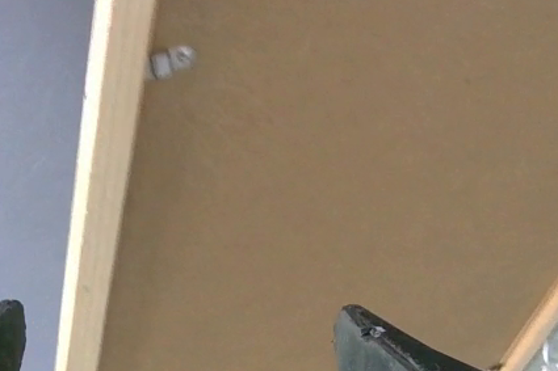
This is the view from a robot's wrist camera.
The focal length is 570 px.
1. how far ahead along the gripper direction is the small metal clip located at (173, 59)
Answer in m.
Looks like 0.098 metres.
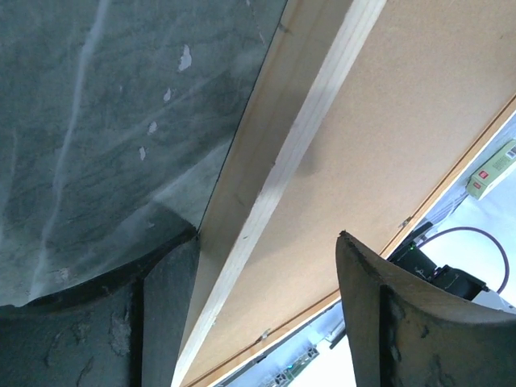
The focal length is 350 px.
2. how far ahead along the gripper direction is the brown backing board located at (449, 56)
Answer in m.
Looks like 0.088 metres.
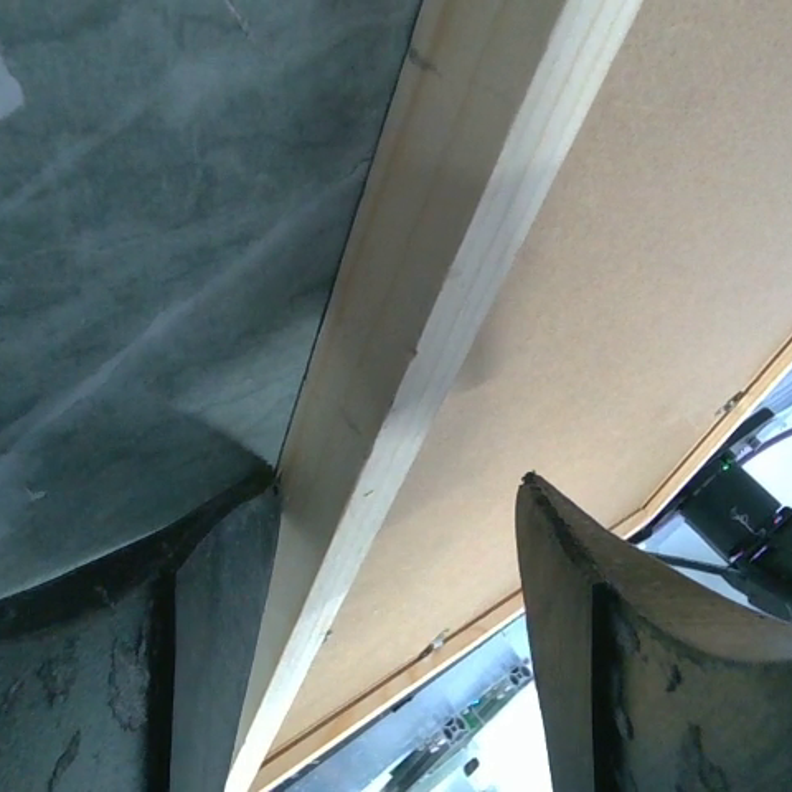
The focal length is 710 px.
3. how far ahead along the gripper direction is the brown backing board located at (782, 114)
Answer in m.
Looks like 0.079 metres.
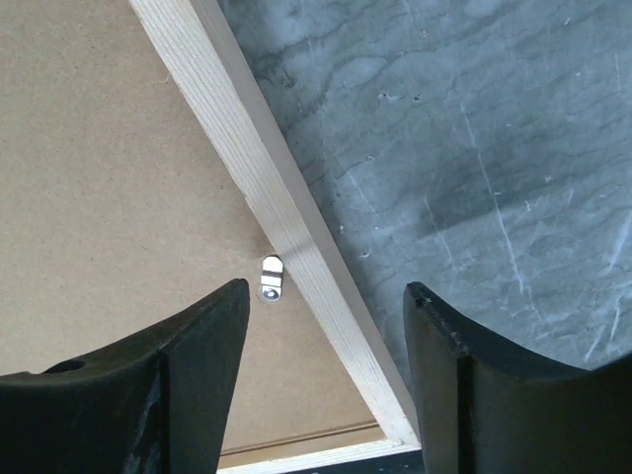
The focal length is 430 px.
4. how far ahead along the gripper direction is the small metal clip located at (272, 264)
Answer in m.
Looks like 0.014 metres.
